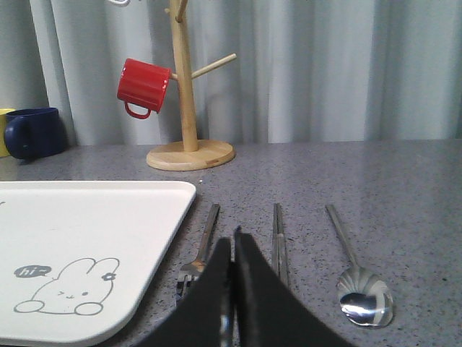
(1) What distance separates the spoon seen at (x=364, y=296) from the camera? Report lengths in cm. Tell me briefly.
Solution: About 25.0 cm.
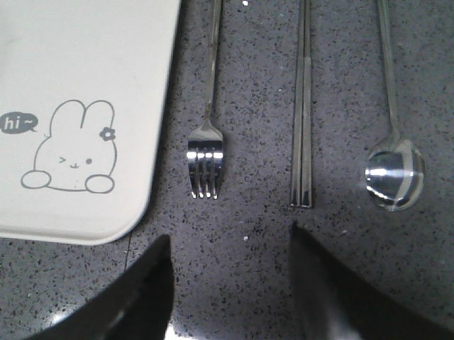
(2) What distance separates the spoon seen at (x=394, y=170) from the camera? Report lengths in cm. Tell me briefly.
Solution: About 22.9 cm.
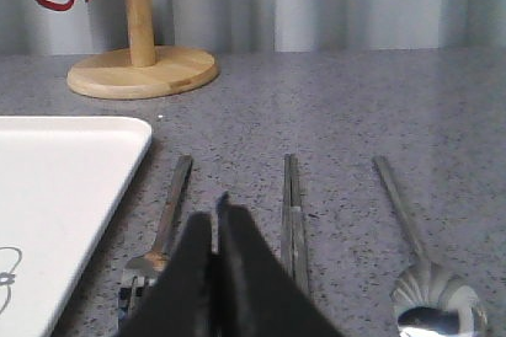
(3) What distance separates the fork seen at (x=144, y=268) from the camera? Report lengths in cm. Tell me briefly.
Solution: About 26.6 cm.
